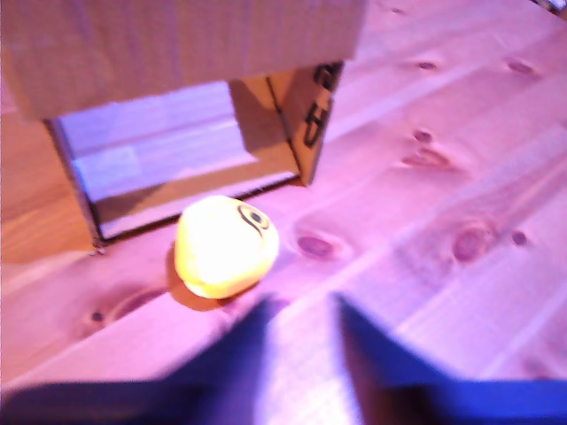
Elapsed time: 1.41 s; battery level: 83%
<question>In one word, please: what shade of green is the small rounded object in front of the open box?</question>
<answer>Yellow</answer>
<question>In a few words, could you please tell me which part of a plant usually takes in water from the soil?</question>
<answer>The roots</answer>
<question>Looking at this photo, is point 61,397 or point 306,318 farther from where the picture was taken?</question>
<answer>Point 306,318.</answer>
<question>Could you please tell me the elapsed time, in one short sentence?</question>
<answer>The elapsed time is 1.41 s.</answer>
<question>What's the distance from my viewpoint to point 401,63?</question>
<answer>39.8 centimeters.</answer>
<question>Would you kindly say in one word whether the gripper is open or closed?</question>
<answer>Open</answer>
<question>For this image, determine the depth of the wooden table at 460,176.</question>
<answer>31.9 centimeters.</answer>
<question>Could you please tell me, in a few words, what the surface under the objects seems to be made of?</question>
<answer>Knotty wooden planks</answer>
